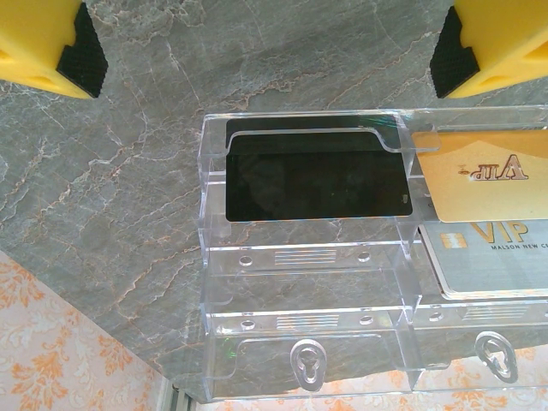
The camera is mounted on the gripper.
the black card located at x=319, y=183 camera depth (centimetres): 16
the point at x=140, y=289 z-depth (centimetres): 26
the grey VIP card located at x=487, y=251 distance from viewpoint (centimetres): 16
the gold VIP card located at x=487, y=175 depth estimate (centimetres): 16
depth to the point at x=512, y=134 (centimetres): 18
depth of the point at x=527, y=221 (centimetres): 17
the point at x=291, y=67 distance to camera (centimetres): 16
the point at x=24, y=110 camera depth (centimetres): 17
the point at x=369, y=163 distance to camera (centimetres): 16
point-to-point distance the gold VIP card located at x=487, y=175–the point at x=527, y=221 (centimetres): 3
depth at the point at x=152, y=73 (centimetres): 16
